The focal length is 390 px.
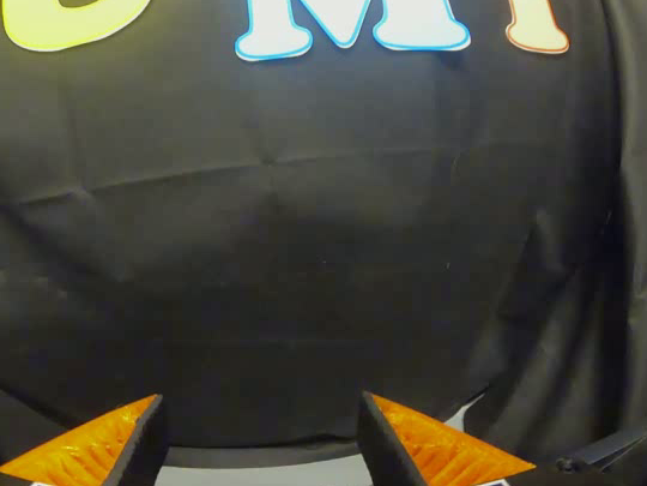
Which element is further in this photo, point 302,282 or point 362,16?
point 302,282

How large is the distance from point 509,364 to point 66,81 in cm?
127.5

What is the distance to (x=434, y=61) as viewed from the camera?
21.66 inches

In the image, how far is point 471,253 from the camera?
75.0cm

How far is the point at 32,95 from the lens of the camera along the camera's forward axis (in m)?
0.470

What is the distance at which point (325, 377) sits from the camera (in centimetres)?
83.3

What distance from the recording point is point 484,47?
1.809ft

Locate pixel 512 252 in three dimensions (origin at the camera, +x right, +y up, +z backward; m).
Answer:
(0.413, -0.021, -0.787)

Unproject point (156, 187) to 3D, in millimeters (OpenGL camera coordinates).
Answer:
(-265, 104, -584)

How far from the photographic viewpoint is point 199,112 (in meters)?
0.547

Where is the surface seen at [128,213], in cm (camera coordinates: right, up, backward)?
(-32.1, 5.9, -59.3)

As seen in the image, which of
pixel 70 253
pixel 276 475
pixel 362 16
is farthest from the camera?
pixel 276 475

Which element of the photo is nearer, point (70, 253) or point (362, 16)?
point (362, 16)

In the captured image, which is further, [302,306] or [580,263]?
[580,263]

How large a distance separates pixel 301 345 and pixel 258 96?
54.2 cm

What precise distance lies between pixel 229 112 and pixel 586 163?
0.732m

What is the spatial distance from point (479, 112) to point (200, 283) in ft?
1.976

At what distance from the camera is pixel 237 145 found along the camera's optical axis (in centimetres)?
57.7

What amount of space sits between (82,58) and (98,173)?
227mm

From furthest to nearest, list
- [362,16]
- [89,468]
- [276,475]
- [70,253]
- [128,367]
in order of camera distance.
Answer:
[276,475]
[128,367]
[70,253]
[362,16]
[89,468]

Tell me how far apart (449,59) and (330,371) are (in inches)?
29.20

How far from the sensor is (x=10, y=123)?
0.475 meters

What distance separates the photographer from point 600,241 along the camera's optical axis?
724 millimetres
